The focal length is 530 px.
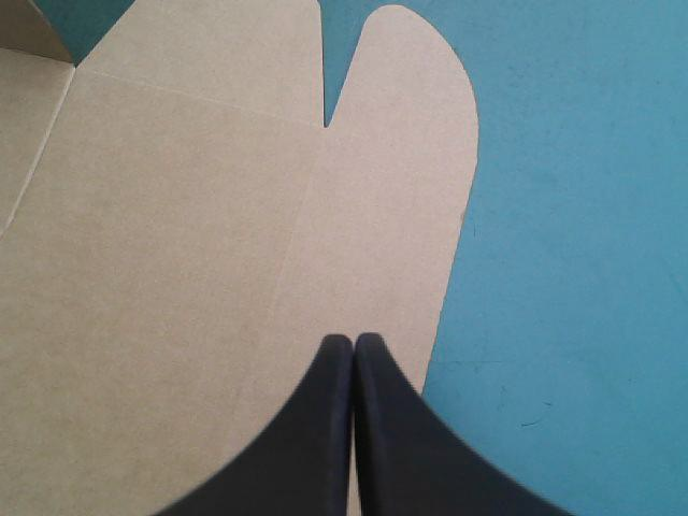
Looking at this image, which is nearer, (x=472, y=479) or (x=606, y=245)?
(x=472, y=479)

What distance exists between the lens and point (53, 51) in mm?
363

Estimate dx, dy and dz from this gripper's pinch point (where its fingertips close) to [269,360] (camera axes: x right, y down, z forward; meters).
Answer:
(-0.045, 0.044, 0.196)

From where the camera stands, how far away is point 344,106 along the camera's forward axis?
13.99 inches

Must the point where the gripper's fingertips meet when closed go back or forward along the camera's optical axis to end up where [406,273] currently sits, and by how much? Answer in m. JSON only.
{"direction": "forward", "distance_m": 0.204}

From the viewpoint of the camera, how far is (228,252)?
0.336 m

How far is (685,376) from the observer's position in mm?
305

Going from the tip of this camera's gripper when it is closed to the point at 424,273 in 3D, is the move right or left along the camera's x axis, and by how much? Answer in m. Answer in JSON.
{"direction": "right", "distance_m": 0.049}

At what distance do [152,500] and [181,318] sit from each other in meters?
0.102

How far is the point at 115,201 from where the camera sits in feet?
1.138

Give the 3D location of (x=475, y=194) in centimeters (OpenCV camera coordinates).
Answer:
(8.4, -2.5, 33.6)

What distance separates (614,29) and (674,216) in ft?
0.432

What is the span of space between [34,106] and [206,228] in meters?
0.150

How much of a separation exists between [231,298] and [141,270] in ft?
0.199

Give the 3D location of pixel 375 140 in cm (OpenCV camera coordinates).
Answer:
(2.2, -6.1, 34.8)

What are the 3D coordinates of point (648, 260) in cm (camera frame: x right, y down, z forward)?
(18.4, 1.7, 32.2)

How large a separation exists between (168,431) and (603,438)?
9.74 inches

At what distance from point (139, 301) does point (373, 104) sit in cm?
19.6

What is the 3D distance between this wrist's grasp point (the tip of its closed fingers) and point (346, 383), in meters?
0.027

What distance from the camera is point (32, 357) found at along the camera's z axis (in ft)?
1.064

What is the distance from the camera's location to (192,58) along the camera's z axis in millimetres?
370

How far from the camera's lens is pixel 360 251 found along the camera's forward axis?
1.087ft

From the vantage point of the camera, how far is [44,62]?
1.226ft
